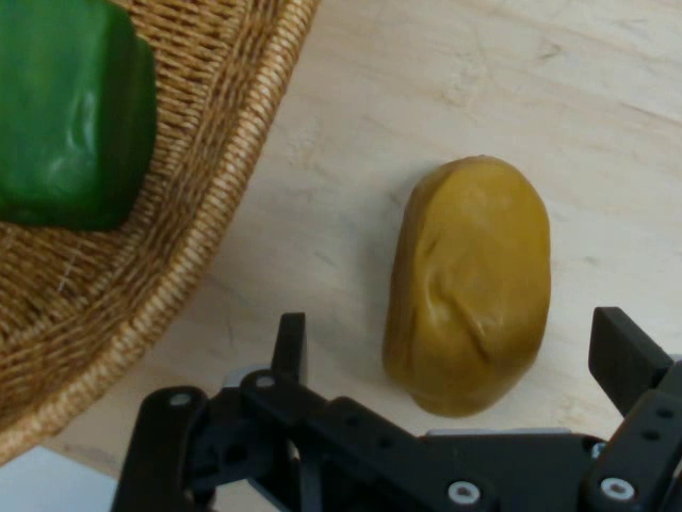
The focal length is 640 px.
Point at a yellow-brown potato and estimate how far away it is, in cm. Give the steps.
Position in the image: (469, 282)
Edges: (455, 416), (486, 156)
Span in the image = √((486 - 455)² + (416 - 156)²) = 262 px
Physical span ≈ 9.8 cm
Depth = focal length · physical span / span in the image = 640 · 9.8 / 262 = 23.9 cm
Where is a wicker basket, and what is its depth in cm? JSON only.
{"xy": [225, 160], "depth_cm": 20.3}
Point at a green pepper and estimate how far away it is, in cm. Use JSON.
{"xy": [69, 112], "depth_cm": 21.4}
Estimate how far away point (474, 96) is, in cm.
28.5
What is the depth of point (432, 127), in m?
0.28
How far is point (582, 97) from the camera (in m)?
0.28
